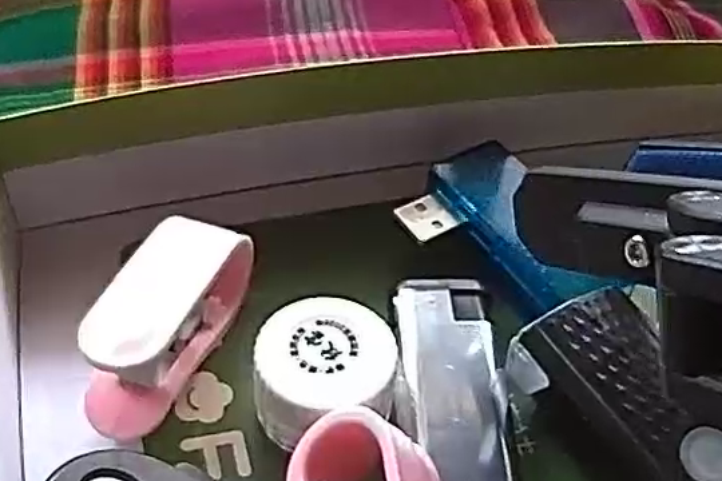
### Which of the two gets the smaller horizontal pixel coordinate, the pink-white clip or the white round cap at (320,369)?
the pink-white clip

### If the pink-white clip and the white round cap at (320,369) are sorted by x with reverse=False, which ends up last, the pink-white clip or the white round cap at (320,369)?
the white round cap

